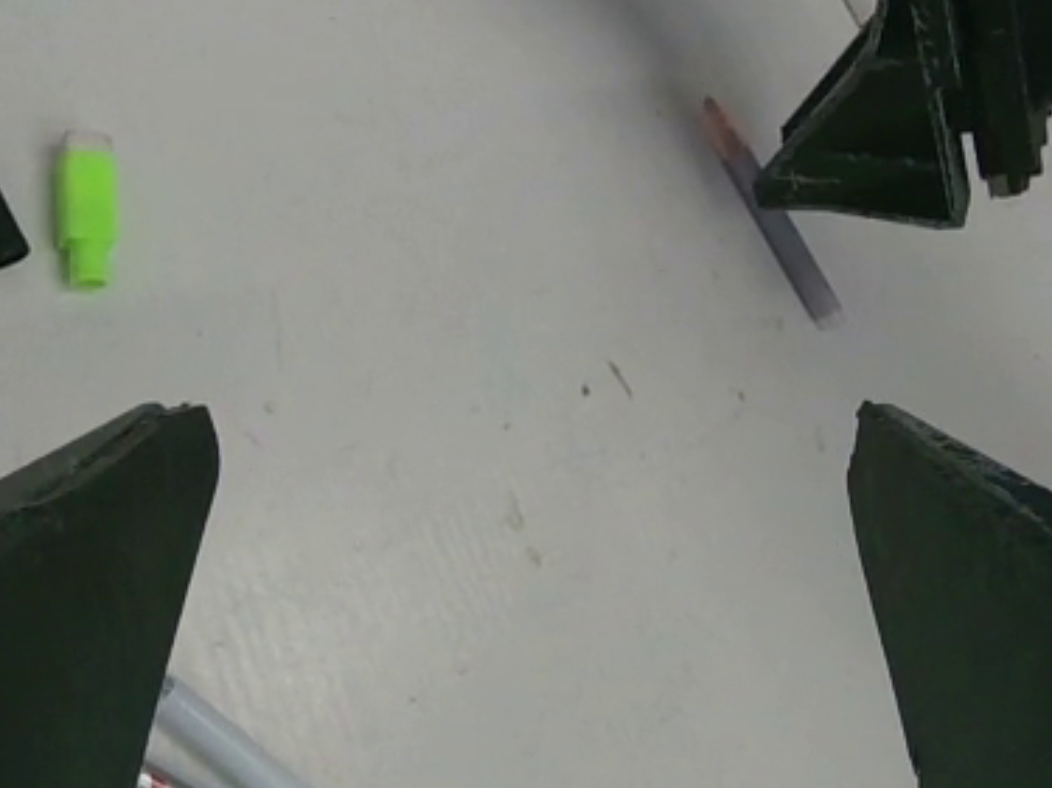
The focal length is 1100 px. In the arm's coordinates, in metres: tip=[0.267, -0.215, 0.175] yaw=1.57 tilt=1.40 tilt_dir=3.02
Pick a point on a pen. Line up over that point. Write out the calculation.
Pen: pixel (194, 722)
Going straight down, the gripper lands at: (156, 618)
Error right in the picture ≈ 0.010 m
Error up in the picture ≈ -0.023 m
Picture right, in the arm's axes = (cos(yaw), sin(yaw)) = (cos(1.57), sin(1.57)) = (0.001, 1.000)
Picture up, in the arm's axes = (-sin(yaw), cos(yaw)) = (-1.000, 0.001)
Move = error right · picture right + error up · picture up = 0.010 · (0.001, 1.000) + (-0.023) · (-1.000, 0.001) = (0.023, 0.010) m
Target = tip + move = (0.267, -0.215) + (0.023, 0.010) = (0.290, -0.205) m
Length of the move = √(0.023² + 0.010²) = 0.025 m
Already lined up (within 0.02 m)? 0.025 ≥ 0.02, so no
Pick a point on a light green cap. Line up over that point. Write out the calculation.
Light green cap: pixel (88, 166)
Going straight down, the gripper lands at: (156, 618)
Error right in the picture ≈ -0.041 m
Error up in the picture ≈ 0.105 m
Picture right, in the arm's axes = (cos(yaw), sin(yaw)) = (cos(1.57), sin(1.57)) = (0.001, 1.000)
Picture up, in the arm's axes = (-sin(yaw), cos(yaw)) = (-1.000, 0.001)
Move = error right · picture right + error up · picture up = -0.041 · (0.001, 1.000) + 0.105 · (-1.000, 0.001) = (-0.105, -0.041) m
Target = tip + move = (0.267, -0.215) + (-0.105, -0.041) = (0.162, -0.256) m
Length of the move = √((-0.105)² + (-0.041)²) = 0.113 m
Already lined up (within 0.02 m)? 0.113 ≥ 0.02, so no
